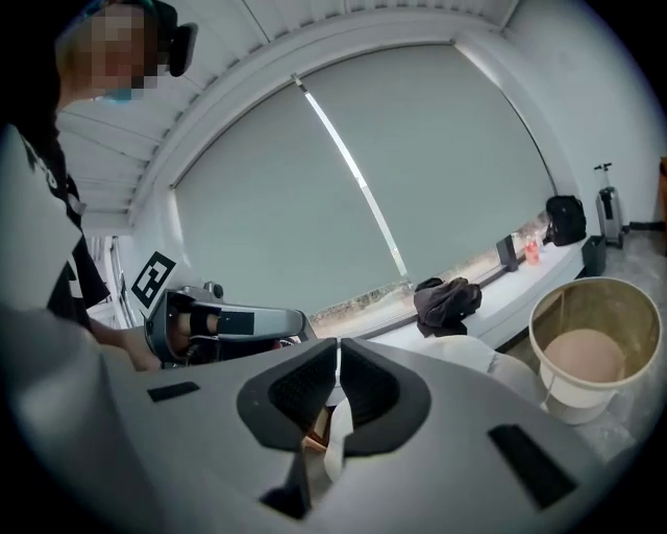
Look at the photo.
- How far back from the lens is point 323,259?
- 98.2 centimeters
- please estimate depth for point 350,299
- 98.3 centimeters
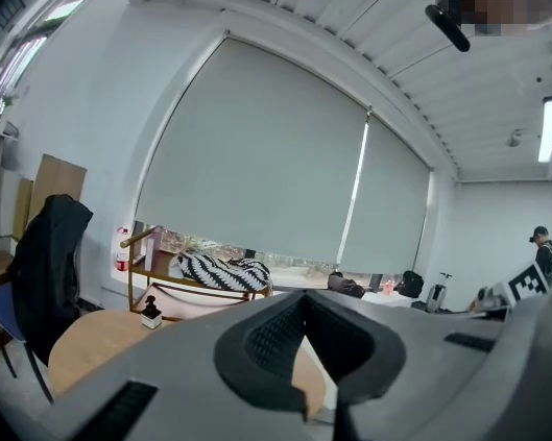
- How far back from the lens is point 382,242?
- 160.8 centimeters
- please estimate depth for point 343,128
- 134.4 centimeters
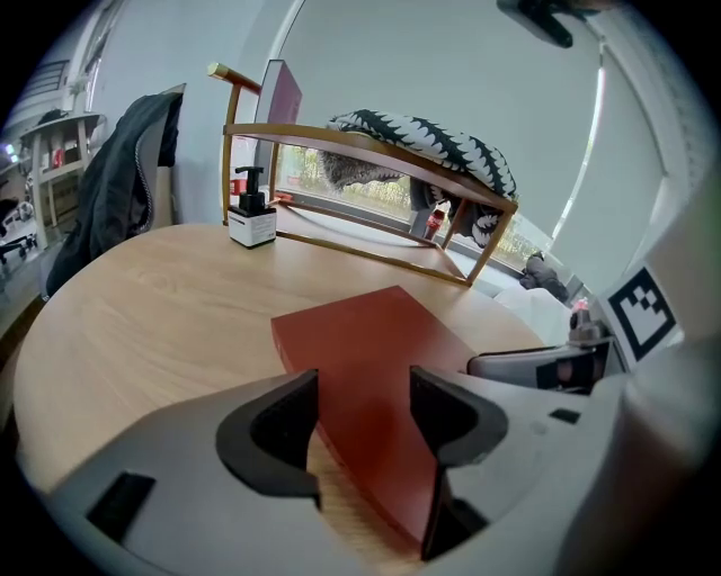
- How far back from the lens is point 340,171?
- 49.6 centimeters
- please estimate depth for point 466,241
- 96.7 centimeters
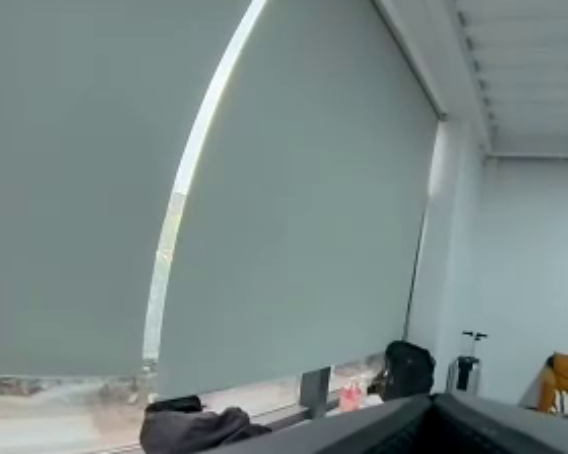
- How far back from the lens is point 157,171?
- 85.0 centimeters
- please estimate depth for point 475,108
- 207.6 centimeters
